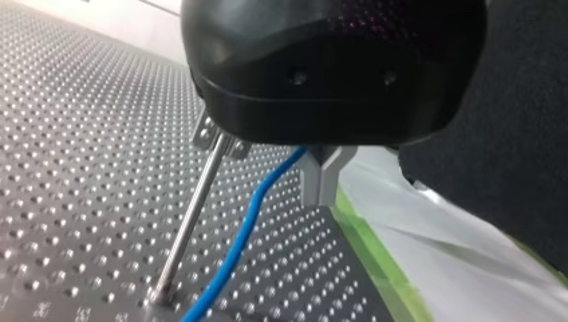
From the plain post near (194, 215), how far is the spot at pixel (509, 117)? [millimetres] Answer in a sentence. The plain post near (194, 215) and the spot at pixel (509, 117) sit about 713 mm from each other.
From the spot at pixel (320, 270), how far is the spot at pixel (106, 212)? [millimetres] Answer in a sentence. The spot at pixel (320, 270) and the spot at pixel (106, 212) sit about 185 mm from each other.
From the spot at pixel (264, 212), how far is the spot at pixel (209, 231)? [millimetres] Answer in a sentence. The spot at pixel (264, 212) and the spot at pixel (209, 231) sit about 80 mm from each other.
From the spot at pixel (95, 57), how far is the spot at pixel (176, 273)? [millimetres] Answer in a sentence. The spot at pixel (95, 57) and the spot at pixel (176, 273) sit about 474 mm from each other.
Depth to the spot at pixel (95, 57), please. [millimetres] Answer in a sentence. The spot at pixel (95, 57) has a depth from the camera of 622 mm.
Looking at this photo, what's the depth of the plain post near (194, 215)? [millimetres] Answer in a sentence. From where the picture was taken, the plain post near (194, 215) is about 235 mm away.
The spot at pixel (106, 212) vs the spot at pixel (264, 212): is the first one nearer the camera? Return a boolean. true
